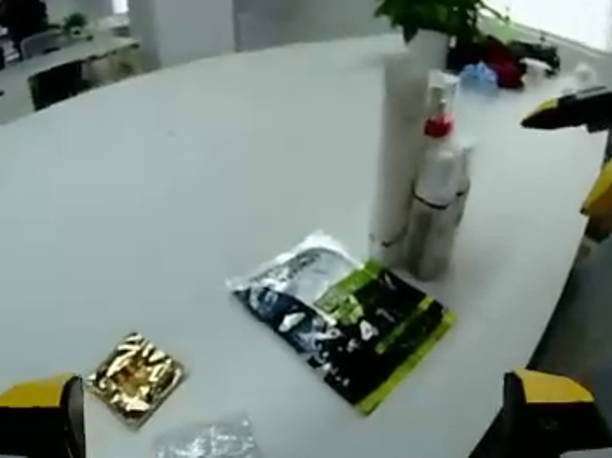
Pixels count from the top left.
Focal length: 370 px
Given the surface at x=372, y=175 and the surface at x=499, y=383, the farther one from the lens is the surface at x=372, y=175.
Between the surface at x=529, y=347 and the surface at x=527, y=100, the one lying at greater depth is the surface at x=527, y=100.
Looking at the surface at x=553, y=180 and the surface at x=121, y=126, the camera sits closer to the surface at x=553, y=180.
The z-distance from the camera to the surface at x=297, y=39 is 285 cm.
